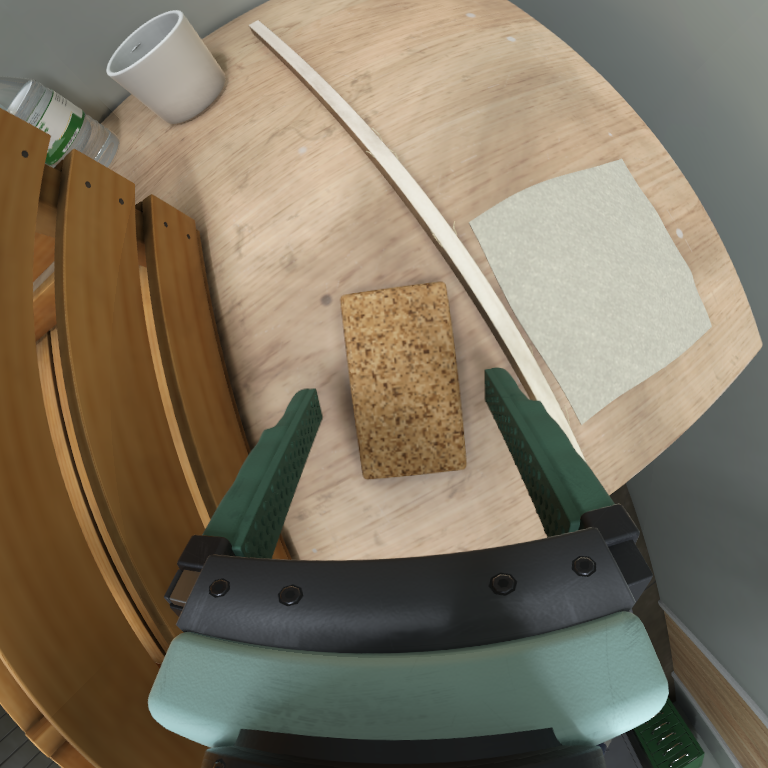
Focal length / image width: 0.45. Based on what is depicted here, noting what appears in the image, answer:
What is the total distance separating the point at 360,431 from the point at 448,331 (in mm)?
75

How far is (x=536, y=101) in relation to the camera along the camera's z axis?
0.658 feet

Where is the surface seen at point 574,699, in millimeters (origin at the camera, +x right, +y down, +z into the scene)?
(25, 41, 27)

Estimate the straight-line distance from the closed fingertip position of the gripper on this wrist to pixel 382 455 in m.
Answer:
0.048

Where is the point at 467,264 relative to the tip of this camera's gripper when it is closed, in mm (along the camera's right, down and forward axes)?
(43, -78, 32)

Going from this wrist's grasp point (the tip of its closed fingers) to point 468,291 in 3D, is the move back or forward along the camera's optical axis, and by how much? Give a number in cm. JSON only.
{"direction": "forward", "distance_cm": 4.2}

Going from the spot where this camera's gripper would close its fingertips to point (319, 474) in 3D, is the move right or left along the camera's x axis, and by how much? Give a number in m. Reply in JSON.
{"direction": "left", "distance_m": 0.053}

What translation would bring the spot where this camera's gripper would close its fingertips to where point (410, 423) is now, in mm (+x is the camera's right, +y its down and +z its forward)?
(7, 17, 28)

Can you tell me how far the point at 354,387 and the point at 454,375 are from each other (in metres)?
0.057

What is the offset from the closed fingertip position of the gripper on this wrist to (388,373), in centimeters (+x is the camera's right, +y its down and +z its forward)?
(-0.6, -1.1, 2.7)

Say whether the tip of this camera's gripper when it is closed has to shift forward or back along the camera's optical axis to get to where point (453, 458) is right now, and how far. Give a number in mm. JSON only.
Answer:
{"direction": "forward", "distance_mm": 26}

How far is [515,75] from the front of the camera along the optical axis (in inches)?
7.88

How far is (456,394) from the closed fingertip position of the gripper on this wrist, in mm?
40

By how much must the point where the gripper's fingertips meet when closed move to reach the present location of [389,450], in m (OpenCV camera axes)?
(-0.005, 0.033, 0.029)

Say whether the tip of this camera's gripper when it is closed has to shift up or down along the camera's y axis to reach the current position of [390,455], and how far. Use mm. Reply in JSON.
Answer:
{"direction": "down", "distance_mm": 36}

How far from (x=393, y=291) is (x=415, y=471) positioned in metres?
0.104

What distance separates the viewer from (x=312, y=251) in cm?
22.4

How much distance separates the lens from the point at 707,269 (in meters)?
0.194

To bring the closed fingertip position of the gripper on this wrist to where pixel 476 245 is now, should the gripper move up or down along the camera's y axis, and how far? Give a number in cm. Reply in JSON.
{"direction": "up", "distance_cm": 9.7}

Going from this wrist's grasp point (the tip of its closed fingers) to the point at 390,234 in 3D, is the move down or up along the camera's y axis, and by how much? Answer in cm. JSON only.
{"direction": "up", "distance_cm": 10.5}
